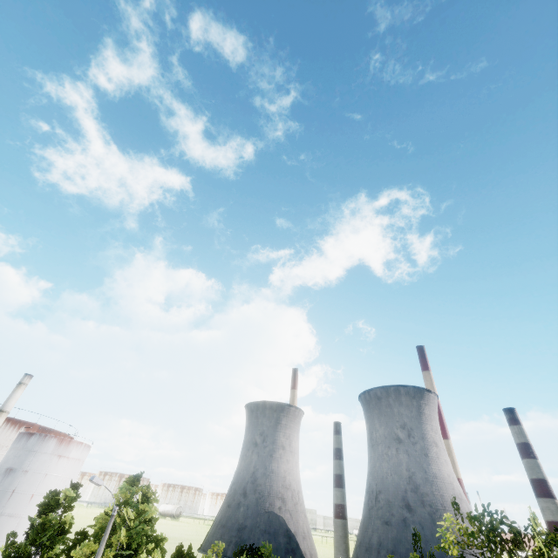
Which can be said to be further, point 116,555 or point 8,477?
point 8,477

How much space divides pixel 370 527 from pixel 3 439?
9483 centimetres

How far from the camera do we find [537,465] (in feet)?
220

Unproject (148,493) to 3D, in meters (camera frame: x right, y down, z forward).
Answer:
(-10.75, 17.66, 23.02)

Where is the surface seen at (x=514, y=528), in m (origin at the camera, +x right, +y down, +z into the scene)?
(9.25, 9.79, 10.94)

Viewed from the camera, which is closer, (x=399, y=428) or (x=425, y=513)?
(x=425, y=513)

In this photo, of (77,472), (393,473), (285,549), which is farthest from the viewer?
(285,549)

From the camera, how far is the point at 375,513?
6962cm

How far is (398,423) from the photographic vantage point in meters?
79.9

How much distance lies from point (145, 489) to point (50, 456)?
43.6m

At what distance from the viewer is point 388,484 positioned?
71625 millimetres

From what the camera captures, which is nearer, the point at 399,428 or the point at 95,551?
the point at 95,551

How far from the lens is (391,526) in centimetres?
6481

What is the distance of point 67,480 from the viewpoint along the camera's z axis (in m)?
51.8

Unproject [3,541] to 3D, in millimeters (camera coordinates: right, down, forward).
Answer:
(-42488, 40602, 43094)

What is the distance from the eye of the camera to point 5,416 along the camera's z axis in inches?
1886

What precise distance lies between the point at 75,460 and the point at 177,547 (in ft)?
162

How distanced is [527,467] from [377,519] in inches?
1516

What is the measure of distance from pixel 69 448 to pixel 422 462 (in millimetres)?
80794

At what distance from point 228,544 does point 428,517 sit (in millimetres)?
54804

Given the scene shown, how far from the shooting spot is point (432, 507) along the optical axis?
212 ft

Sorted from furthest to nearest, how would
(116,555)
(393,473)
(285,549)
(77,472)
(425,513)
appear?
(285,549)
(393,473)
(425,513)
(77,472)
(116,555)

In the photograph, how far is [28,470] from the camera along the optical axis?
48.3 metres
